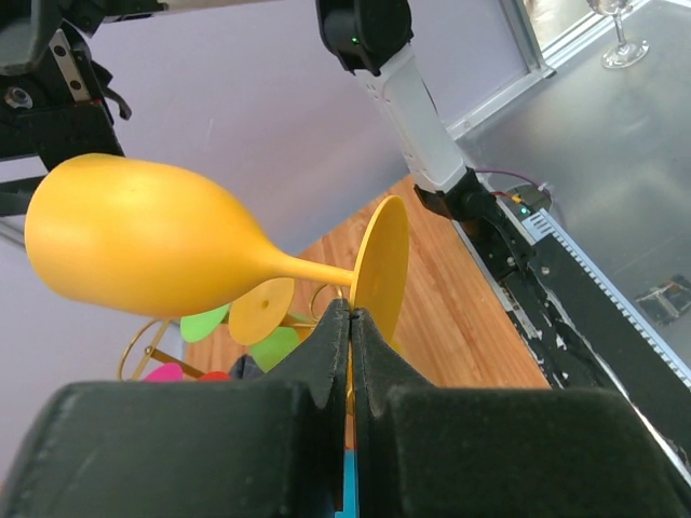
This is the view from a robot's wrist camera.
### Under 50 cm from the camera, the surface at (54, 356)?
no

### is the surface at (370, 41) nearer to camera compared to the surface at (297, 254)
yes

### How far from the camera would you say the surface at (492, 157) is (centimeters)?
77.3 cm

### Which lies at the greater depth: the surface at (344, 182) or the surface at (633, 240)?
the surface at (344, 182)

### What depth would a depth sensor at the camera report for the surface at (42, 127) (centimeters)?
26.8 cm

